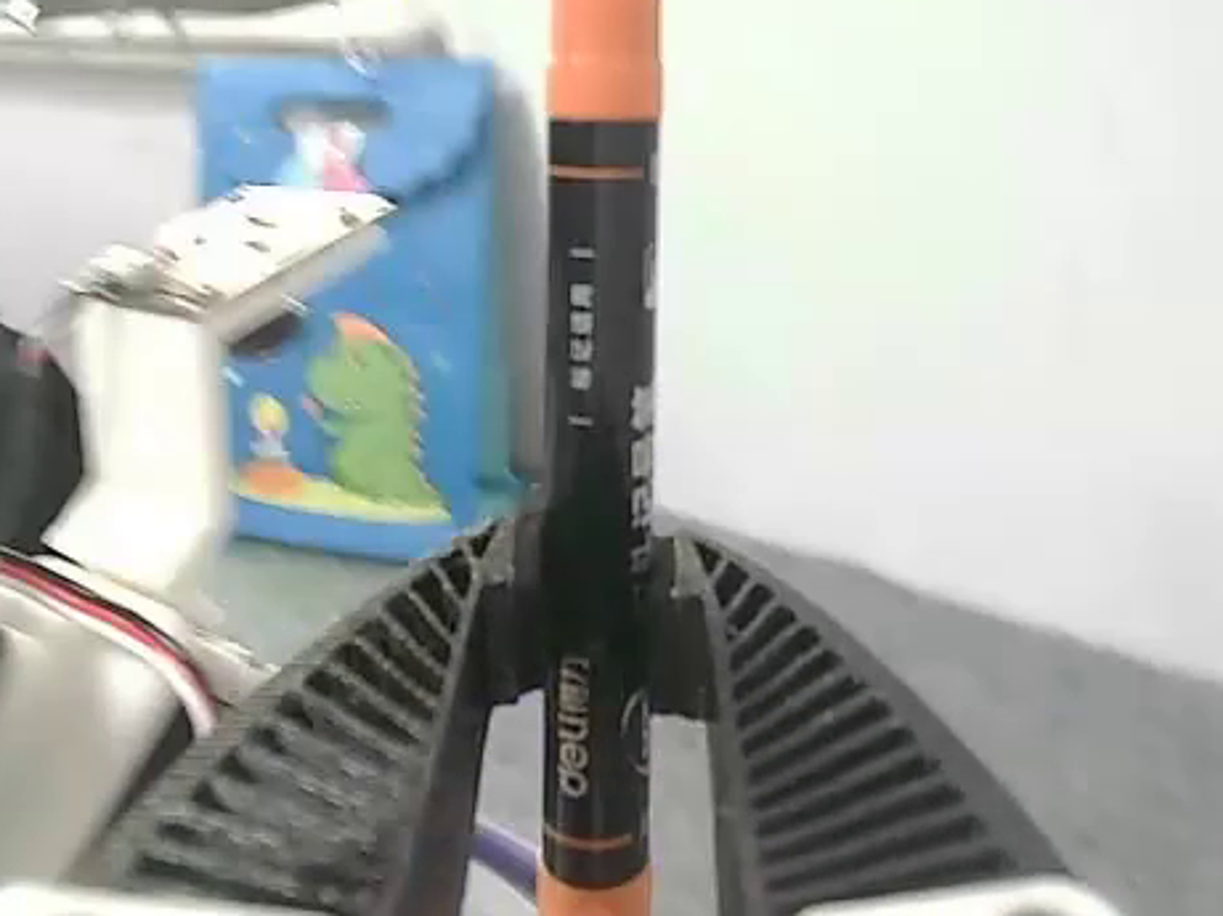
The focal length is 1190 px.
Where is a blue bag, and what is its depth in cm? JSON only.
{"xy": [372, 428], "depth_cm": 64.9}
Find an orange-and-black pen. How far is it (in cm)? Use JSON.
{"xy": [606, 78], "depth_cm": 10.3}
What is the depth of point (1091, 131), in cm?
47.8
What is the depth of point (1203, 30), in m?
0.441
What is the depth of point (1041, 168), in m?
0.494
